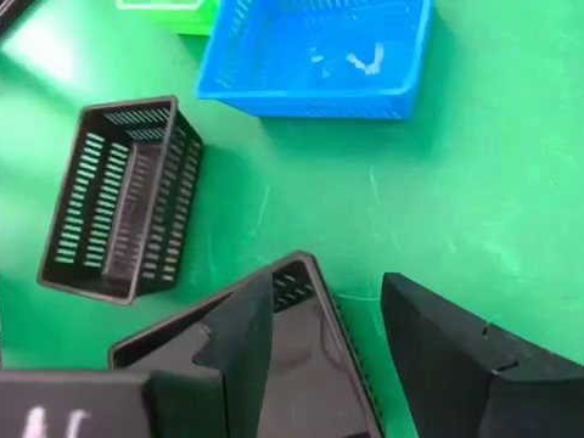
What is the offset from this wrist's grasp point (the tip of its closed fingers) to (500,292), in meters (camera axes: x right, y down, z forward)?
(0.103, 0.020, 0.105)

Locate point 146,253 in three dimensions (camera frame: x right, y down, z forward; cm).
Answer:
(-10.1, 2.4, 27.2)

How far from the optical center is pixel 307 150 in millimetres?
290

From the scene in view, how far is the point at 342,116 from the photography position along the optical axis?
270 mm

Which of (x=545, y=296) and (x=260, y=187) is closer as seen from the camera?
(x=545, y=296)

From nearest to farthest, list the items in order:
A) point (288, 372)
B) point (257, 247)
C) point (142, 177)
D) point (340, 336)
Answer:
1. point (340, 336)
2. point (288, 372)
3. point (257, 247)
4. point (142, 177)

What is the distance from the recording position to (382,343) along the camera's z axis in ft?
0.772

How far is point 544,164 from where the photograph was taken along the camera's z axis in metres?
0.218

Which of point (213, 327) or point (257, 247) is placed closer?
point (213, 327)

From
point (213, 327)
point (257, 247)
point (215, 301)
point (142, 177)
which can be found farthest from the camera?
point (142, 177)

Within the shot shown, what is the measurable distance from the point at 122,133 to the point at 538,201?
0.326 metres

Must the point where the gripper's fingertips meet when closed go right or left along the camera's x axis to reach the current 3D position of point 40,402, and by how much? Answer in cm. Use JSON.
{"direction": "left", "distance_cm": 3.3}

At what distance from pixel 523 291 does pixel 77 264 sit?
329 mm

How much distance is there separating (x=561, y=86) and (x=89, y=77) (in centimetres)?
45.0

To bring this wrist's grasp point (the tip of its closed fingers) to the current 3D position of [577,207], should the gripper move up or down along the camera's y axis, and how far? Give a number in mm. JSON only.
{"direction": "up", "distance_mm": 26}

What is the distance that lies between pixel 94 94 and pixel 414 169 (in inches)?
14.25

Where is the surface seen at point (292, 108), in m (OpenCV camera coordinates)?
(0.000, -0.075, 0.271)

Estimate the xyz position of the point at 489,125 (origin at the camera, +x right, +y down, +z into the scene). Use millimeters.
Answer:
(118, -56, 236)

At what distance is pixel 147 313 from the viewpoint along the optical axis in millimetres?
324

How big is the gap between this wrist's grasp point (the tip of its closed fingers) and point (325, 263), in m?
0.155

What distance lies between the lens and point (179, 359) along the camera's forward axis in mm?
60

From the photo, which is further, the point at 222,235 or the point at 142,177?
the point at 142,177

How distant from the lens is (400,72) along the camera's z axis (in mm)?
267

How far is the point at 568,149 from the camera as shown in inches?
8.43

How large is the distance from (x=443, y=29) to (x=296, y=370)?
243 millimetres

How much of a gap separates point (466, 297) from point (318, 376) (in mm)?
100

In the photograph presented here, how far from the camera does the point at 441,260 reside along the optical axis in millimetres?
231
